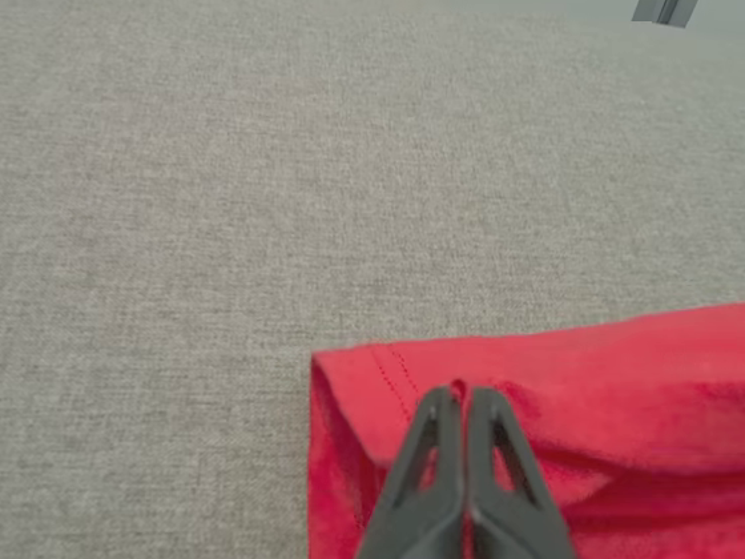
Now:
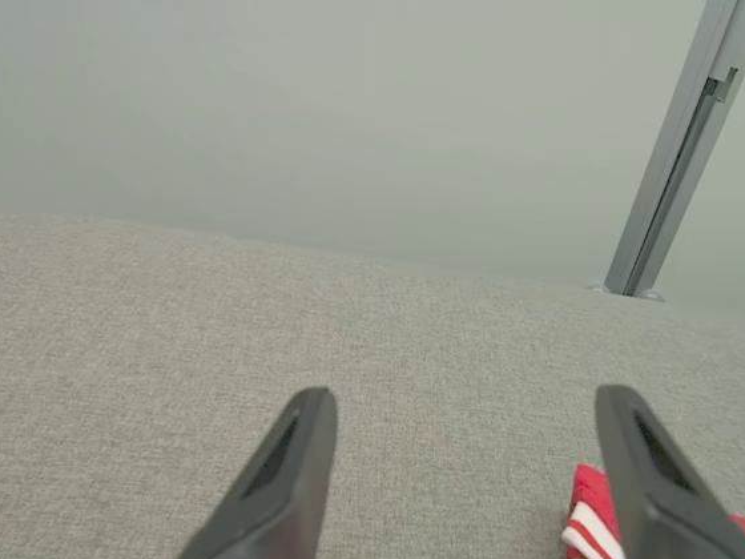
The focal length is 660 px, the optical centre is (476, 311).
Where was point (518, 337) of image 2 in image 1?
[557, 59]
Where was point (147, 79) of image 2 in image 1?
out of view
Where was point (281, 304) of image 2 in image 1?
[269, 23]
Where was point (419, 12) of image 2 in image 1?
out of view
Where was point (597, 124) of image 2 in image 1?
out of view
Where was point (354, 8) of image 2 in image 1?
out of view
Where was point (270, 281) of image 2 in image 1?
out of view
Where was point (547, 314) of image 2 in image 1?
[587, 36]
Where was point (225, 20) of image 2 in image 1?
out of view
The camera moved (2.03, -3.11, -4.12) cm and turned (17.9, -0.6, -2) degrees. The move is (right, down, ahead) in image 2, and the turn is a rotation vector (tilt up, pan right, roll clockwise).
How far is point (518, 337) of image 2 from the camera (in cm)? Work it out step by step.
In image 1: (557, 59)
Lens distortion: small
Corrected for the turn = (557, 59) rotated by (-17.9, 0.6, 2) degrees = (563, 279)
Shift in y = 279 − 337 = -58 px
Pixels from centre = 279 − 311 = -32 px
Depth = (focal length × move down − pixels from centre × move ahead) ÷ shift = (660 × (-3.11) − (-32) × (-4.12)) ÷ (-58) = (-2052.6 − 131.84) ÷ (-58) = -2184.44 ÷ (-58) = 37.7 cm
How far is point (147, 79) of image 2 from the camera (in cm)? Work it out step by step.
In image 1: out of view, so can't triangulate
Depth ≈ 58.5 cm
